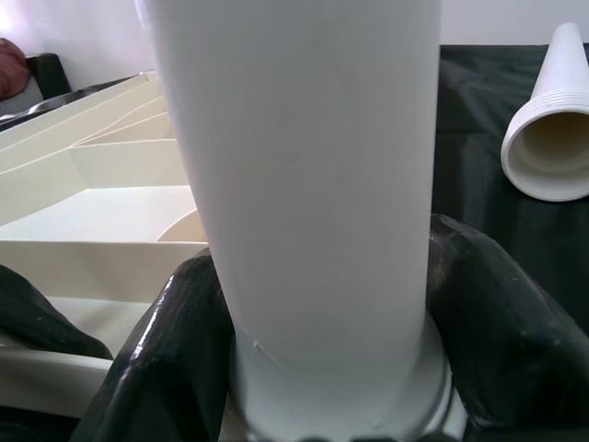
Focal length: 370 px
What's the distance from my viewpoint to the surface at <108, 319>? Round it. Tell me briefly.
The z-distance from the camera to the surface at <108, 319> is 18 cm.
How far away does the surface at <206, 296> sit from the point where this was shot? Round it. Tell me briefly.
Relative to the camera, the surface at <206, 296> sits at a depth of 6 cm.
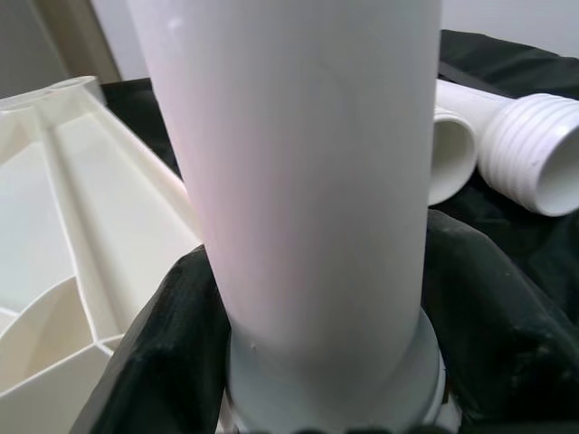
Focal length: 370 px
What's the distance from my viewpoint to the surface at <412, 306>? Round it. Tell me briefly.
The z-distance from the camera to the surface at <412, 306> is 6 cm.
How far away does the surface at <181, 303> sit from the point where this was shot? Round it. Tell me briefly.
Relative to the camera, the surface at <181, 303> sits at a depth of 6 cm.
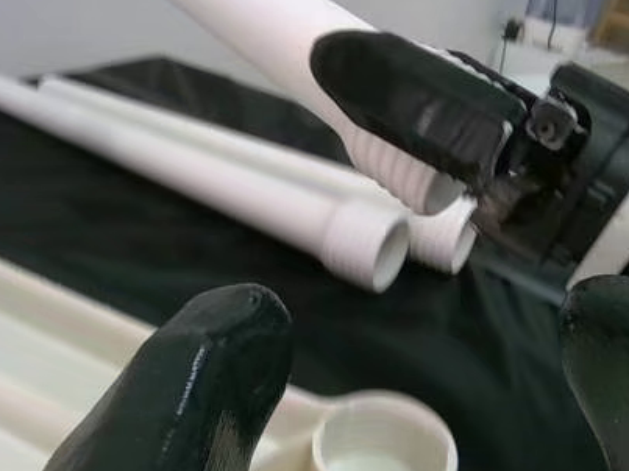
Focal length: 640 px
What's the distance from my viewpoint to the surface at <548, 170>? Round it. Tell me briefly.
The z-distance from the camera to the surface at <548, 170> is 15 cm.
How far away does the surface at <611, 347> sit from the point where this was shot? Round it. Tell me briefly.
Relative to the camera, the surface at <611, 347> sits at a depth of 8 cm.
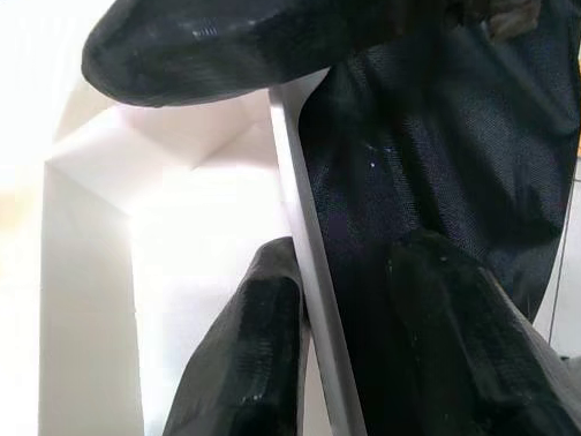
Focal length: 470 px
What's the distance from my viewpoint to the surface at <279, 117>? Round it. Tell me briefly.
The z-distance from the camera to the surface at <279, 117> is 10 cm.
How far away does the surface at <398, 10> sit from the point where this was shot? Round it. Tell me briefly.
Relative to the camera, the surface at <398, 10> sits at a depth of 8 cm.
